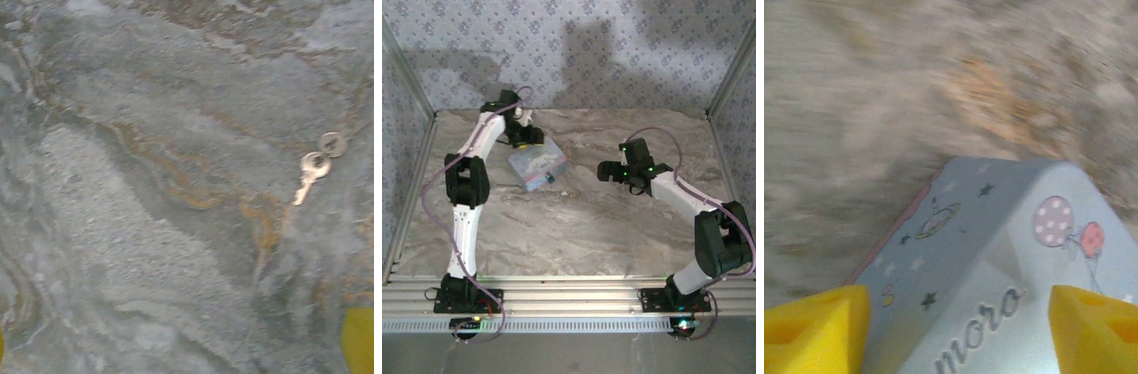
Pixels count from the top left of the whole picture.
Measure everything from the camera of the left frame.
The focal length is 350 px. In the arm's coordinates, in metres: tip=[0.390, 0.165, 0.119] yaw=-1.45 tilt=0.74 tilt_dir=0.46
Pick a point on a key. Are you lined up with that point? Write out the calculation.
Key: at (314, 169)
Where the gripper would land if lowered vertically: (226, 304)
Error right in the picture ≈ 0.052 m
Error up in the picture ≈ 0.069 m
Picture right, in the arm's axes = (cos(yaw), sin(yaw)) = (cos(-1.45), sin(-1.45)) = (0.121, -0.993)
Picture up, in the arm's axes = (-sin(yaw), cos(yaw)) = (0.993, 0.121)
Move = error right · picture right + error up · picture up = 0.052 · (0.121, -0.993) + 0.069 · (0.993, 0.121) = (0.075, -0.043) m
Goal = tip + move = (0.390, 0.165) + (0.075, -0.043) = (0.465, 0.122) m
Distance to move = √(0.075² + (-0.043)²) = 0.086 m
Lined up (within 0.02 m)? 0.086 ≥ 0.02, so no
